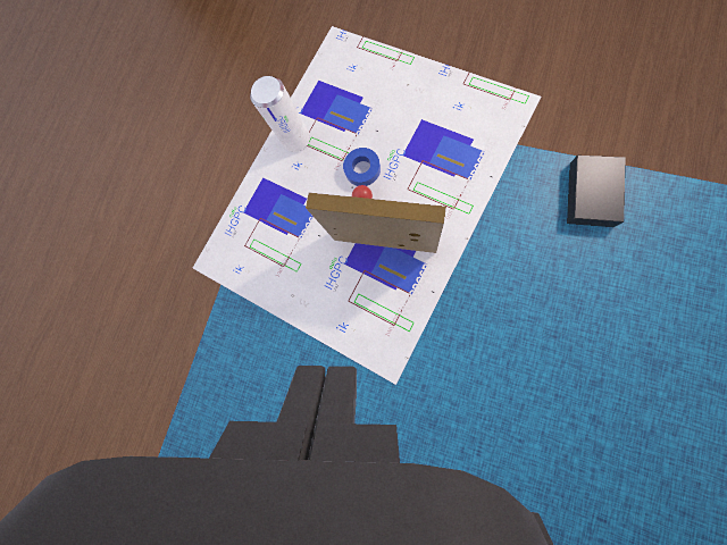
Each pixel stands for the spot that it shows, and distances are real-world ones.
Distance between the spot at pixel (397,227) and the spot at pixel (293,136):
269 millimetres
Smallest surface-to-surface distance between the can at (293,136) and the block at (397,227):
164 millimetres
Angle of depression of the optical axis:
77°
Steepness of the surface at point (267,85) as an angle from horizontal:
0°
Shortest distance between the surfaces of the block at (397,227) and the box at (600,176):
200 millimetres
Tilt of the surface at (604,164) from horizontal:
0°
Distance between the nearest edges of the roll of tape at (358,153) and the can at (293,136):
83 millimetres
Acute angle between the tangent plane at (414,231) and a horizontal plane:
89°
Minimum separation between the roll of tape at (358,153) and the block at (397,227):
80 millimetres
